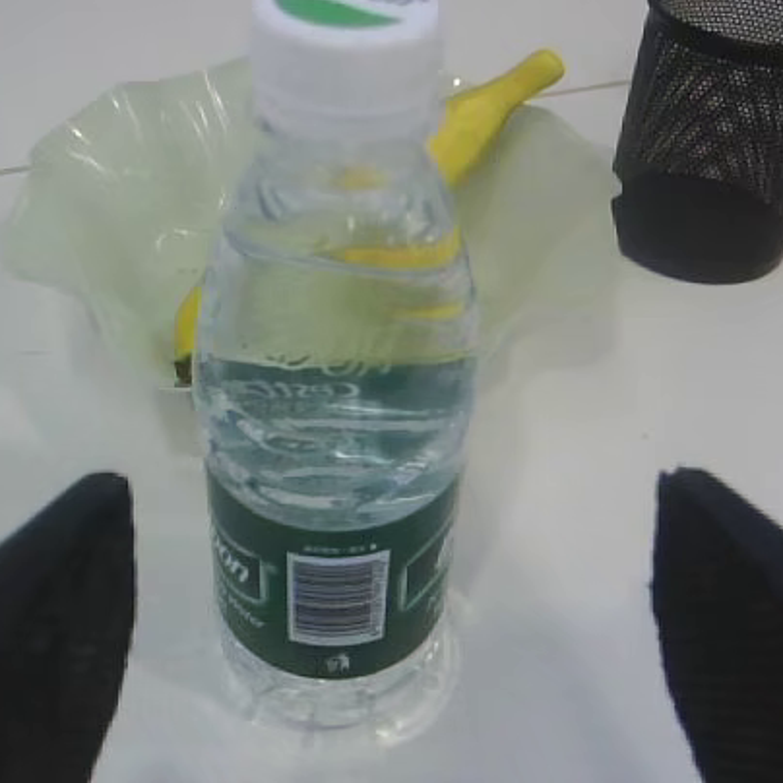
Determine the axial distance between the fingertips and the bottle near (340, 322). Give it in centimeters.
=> 5.5 cm
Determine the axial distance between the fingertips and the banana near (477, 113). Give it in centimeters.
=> 27.9 cm
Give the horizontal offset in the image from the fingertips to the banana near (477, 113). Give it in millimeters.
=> right 36 mm
